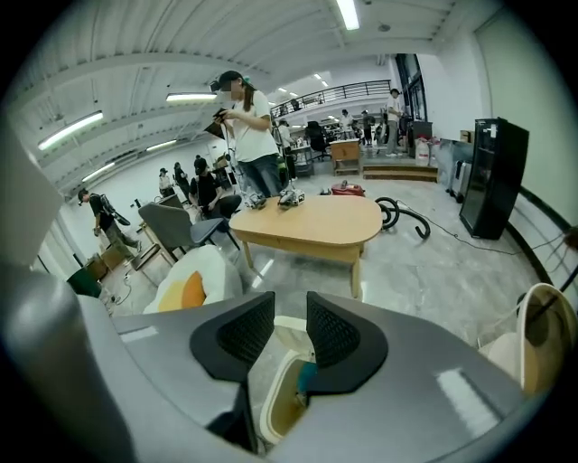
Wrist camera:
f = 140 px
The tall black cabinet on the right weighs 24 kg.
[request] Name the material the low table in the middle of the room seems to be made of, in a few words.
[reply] Light-coloured wood
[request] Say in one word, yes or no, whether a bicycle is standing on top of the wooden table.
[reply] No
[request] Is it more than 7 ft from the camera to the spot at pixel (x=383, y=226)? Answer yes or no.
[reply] No.
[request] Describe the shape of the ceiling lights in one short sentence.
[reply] The ceiling lights are long, narrow strips.
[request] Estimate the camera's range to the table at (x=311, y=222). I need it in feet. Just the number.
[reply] 2.2
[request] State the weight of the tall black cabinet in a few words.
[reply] 24 kg
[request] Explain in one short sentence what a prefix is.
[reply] A prefix is a group of letters added to the start of a word to change its meaning.
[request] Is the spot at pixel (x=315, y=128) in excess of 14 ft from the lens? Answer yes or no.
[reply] No.
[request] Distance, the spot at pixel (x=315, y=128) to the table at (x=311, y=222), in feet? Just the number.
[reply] 12.1
